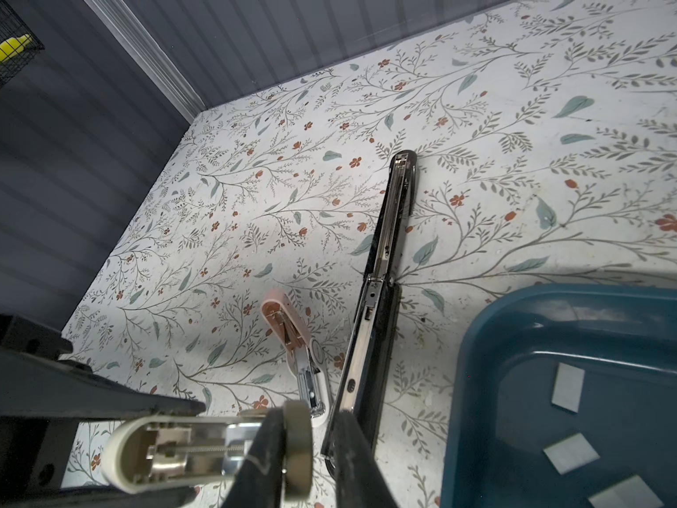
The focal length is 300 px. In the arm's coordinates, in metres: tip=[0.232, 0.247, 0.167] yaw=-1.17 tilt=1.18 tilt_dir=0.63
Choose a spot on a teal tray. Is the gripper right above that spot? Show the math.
Teal tray: pixel (498, 320)
Going straight down, the gripper lands at: (307, 426)
Offset right in the picture ≈ 0.075 m
Offset up in the picture ≈ 0.058 m
Picture right, in the arm's axes = (cos(yaw), sin(yaw)) = (cos(-1.17), sin(-1.17)) = (0.390, -0.921)
Picture up, in the arm's axes = (-sin(yaw), cos(yaw)) = (0.921, 0.390)
Move = offset right · picture right + offset up · picture up = 0.075 · (0.390, -0.921) + 0.058 · (0.921, 0.390) = (0.083, -0.046) m
Goal = tip + move = (0.232, 0.247) + (0.083, -0.046) = (0.315, 0.201) m
Length of the move = √(0.083² + (-0.046)²) = 0.095 m
Lined up (within 0.02 m)? 0.095 ≥ 0.02, so no
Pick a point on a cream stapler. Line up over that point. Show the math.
Cream stapler: pixel (177, 450)
Going straight down, the gripper lands at: (307, 426)
Offset right in the picture ≈ -0.045 m
Offset up in the picture ≈ -0.005 m
Picture right, in the arm's axes = (cos(yaw), sin(yaw)) = (cos(-1.17), sin(-1.17)) = (0.390, -0.921)
Picture up, in the arm's axes = (-sin(yaw), cos(yaw)) = (0.921, 0.390)
Move = offset right · picture right + offset up · picture up = -0.045 · (0.390, -0.921) + (-0.005) · (0.921, 0.390) = (-0.022, 0.039) m
Goal = tip + move = (0.232, 0.247) + (-0.022, 0.039) = (0.210, 0.286) m
Length of the move = √((-0.022)² + 0.039²) = 0.045 m
Lined up before the move (within 0.02 m)? 0.045 ≥ 0.02, so no
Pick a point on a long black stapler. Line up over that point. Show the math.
Long black stapler: pixel (388, 238)
Going straight down, the gripper lands at: (307, 426)
Offset right in the picture ≈ 0.019 m
Offset up in the picture ≈ 0.162 m
Picture right, in the arm's axes = (cos(yaw), sin(yaw)) = (cos(-1.17), sin(-1.17)) = (0.390, -0.921)
Picture up, in the arm's axes = (-sin(yaw), cos(yaw)) = (0.921, 0.390)
Move = offset right · picture right + offset up · picture up = 0.019 · (0.390, -0.921) + 0.162 · (0.921, 0.390) = (0.157, 0.046) m
Goal = tip + move = (0.232, 0.247) + (0.157, 0.046) = (0.389, 0.293) m
Length of the move = √(0.157² + 0.046²) = 0.164 m
Lined up before the move (within 0.02 m)? 0.164 ≥ 0.02, so no
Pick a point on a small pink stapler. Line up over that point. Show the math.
Small pink stapler: pixel (287, 329)
Going straight down, the gripper lands at: (307, 426)
Offset right in the picture ≈ -0.081 m
Offset up in the picture ≈ 0.094 m
Picture right, in the arm's axes = (cos(yaw), sin(yaw)) = (cos(-1.17), sin(-1.17)) = (0.390, -0.921)
Picture up, in the arm's axes = (-sin(yaw), cos(yaw)) = (0.921, 0.390)
Move = offset right · picture right + offset up · picture up = -0.081 · (0.390, -0.921) + 0.094 · (0.921, 0.390) = (0.055, 0.111) m
Goal = tip + move = (0.232, 0.247) + (0.055, 0.111) = (0.287, 0.358) m
Length of the move = √(0.055² + 0.111²) = 0.124 m
Lined up before the move (within 0.02 m)? 0.124 ≥ 0.02, so no
